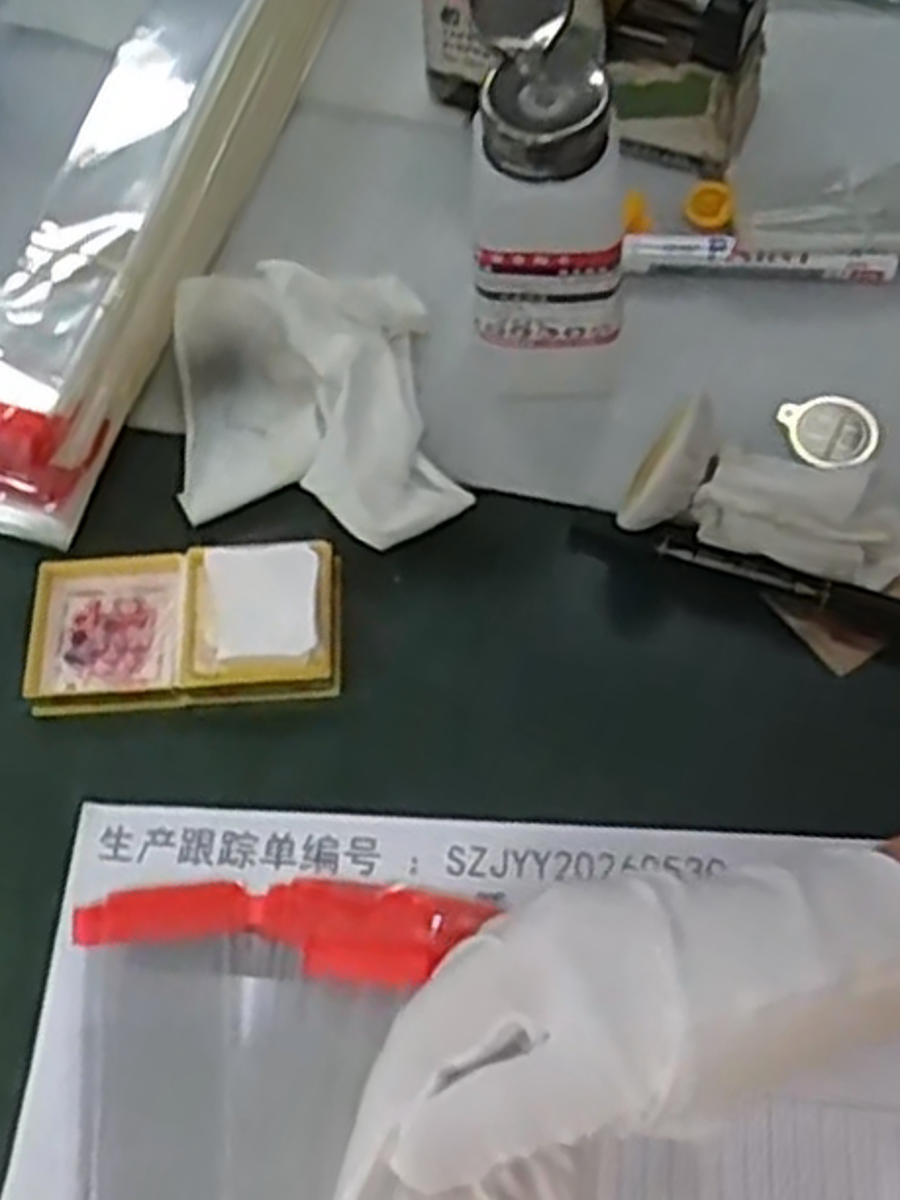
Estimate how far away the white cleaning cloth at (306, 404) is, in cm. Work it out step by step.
Edges: (179, 497), (473, 497)
Actual span ≈ 11.0 cm
Span in pixels = 473 - 179 = 294 px
Focal length ≈ 1270 px
Depth = focal length × actual span / span in pixels = 1270 × 11.0 / 294 = 47.5 cm
